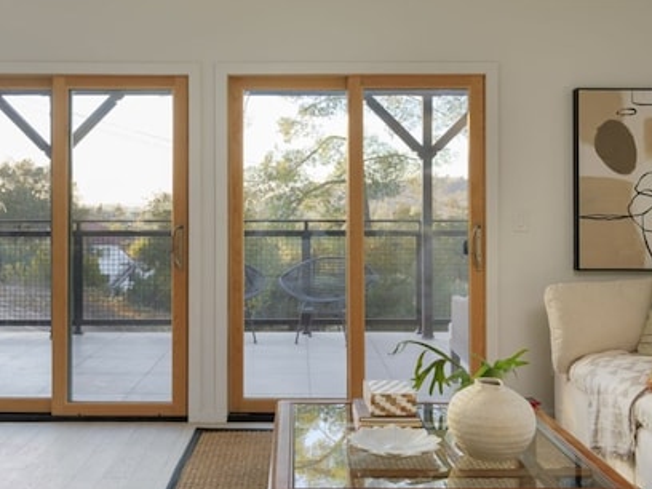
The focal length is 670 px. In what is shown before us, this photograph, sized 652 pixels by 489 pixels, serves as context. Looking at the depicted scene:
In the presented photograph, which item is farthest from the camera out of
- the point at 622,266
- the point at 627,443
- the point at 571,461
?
the point at 622,266

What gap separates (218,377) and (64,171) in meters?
1.40

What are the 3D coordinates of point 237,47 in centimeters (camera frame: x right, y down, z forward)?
(-48, -108, 365)

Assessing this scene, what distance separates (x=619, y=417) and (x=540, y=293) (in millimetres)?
1124

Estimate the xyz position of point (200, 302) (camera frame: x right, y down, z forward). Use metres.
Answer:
(-0.68, 0.32, 3.69)

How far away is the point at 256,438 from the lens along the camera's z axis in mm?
3399

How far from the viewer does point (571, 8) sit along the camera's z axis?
3.55 m

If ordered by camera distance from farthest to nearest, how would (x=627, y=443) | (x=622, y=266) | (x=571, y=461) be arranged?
1. (x=622, y=266)
2. (x=627, y=443)
3. (x=571, y=461)

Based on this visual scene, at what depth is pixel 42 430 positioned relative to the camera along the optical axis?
3.56 metres

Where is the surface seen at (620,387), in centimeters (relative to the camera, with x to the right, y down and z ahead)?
(118, 57, 261)

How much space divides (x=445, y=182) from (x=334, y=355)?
114 centimetres

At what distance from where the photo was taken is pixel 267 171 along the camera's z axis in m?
3.74

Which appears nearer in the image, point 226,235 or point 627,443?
point 627,443

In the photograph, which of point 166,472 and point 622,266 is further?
point 622,266

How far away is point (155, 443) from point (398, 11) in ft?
8.41

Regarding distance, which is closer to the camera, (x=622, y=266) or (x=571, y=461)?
(x=571, y=461)

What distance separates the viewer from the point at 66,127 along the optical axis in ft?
12.3

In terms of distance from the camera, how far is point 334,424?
7.41 feet

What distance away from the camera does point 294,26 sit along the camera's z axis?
143 inches

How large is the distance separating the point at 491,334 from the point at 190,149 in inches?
75.7

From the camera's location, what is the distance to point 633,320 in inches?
124

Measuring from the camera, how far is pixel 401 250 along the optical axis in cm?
370

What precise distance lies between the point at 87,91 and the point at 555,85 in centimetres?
258
